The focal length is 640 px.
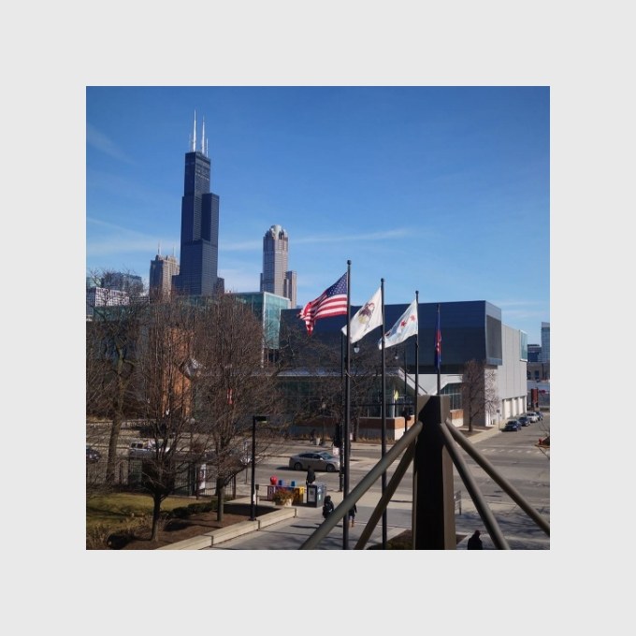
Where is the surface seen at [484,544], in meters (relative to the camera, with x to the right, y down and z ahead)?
(4.61, 6.26, 17.67)

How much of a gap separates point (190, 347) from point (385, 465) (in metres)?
12.1

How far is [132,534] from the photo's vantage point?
1802 cm

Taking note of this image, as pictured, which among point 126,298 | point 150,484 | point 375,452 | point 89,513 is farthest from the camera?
point 375,452

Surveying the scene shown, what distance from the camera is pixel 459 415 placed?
185 feet

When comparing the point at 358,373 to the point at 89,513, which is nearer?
the point at 89,513

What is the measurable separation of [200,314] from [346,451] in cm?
1217

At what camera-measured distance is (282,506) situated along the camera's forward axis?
23.6m

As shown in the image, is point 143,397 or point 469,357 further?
point 469,357

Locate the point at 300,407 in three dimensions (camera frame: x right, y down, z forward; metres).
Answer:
(-1.12, 5.78, 41.44)

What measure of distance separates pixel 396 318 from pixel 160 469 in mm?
49155

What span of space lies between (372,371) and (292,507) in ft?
79.7

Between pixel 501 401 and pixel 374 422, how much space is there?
22905 mm

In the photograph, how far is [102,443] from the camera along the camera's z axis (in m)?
20.4

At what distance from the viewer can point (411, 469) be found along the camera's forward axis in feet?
107

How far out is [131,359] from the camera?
92.4 ft

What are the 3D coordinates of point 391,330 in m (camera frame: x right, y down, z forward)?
(1.90, 0.33, 16.59)

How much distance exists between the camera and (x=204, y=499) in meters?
25.2

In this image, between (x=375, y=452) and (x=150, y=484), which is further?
(x=375, y=452)

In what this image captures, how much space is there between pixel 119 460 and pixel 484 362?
44394 mm

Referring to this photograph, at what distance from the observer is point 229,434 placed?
1995cm

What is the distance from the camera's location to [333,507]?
2175cm

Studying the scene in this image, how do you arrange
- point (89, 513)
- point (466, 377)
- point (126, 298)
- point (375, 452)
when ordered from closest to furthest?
1. point (89, 513)
2. point (126, 298)
3. point (375, 452)
4. point (466, 377)
